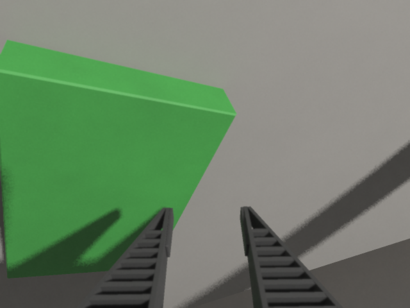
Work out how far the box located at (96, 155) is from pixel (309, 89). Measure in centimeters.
13 cm

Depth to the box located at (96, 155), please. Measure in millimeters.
139 mm

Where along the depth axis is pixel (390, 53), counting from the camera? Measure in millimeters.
175 mm

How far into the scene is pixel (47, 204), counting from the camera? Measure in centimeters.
15 cm

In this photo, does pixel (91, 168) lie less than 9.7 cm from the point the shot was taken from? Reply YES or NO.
NO

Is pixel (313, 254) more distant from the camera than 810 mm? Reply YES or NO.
NO

